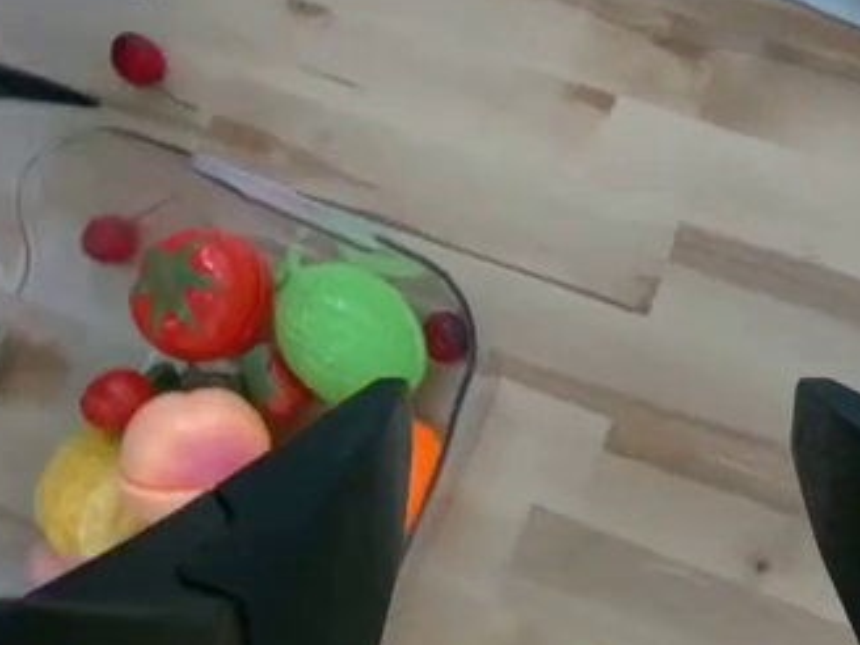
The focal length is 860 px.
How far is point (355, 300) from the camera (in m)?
0.327
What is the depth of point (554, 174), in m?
0.372
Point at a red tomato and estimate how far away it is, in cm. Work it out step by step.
Location: (200, 292)
Opposite edges: (132, 294), (271, 294)
Apparent size = 271 - 132 = 139 px
Real size ≈ 5.2 cm
Distance from the camera = focal length × real size / apparent size = 860 × 5.2 / 139 = 32.2 cm
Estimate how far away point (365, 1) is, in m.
0.396
